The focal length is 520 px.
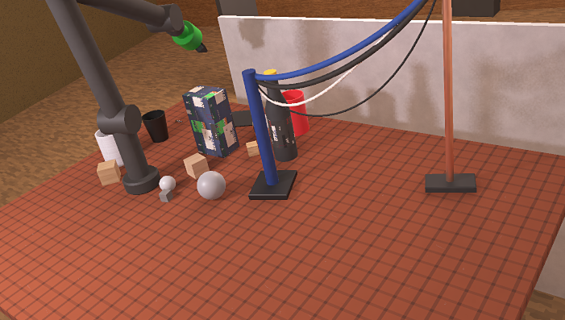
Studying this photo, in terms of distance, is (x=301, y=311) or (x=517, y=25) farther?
(x=517, y=25)

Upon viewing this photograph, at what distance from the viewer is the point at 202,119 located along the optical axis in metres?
1.335

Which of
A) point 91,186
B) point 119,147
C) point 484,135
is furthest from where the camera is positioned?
point 484,135

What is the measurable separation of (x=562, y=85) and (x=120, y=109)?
1.061 metres

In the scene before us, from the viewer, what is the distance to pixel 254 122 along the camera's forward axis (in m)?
1.109

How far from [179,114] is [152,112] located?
0.515ft

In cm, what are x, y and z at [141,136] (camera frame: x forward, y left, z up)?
(157.8, 43.3, 7.2)

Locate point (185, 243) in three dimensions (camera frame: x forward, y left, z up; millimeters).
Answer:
(1079, 203, -175)

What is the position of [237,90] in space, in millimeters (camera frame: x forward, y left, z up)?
(1988, 175, 268)

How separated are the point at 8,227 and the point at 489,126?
128.3cm

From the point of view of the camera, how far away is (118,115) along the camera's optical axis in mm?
1184

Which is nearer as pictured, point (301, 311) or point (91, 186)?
point (301, 311)

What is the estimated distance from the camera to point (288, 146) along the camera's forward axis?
4.187ft

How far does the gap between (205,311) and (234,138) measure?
22.85 inches

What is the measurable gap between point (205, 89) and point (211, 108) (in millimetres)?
72

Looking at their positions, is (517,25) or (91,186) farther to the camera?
(91,186)

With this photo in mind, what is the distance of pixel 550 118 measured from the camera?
1.323 metres

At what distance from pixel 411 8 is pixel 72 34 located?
0.679 meters

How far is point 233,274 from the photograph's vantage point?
0.973 meters

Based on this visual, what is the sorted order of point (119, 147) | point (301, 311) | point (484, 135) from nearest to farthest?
point (301, 311), point (119, 147), point (484, 135)

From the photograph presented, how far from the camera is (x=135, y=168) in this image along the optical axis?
1263 mm

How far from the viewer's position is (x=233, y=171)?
4.268ft

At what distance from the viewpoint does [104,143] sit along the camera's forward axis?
139.3 centimetres
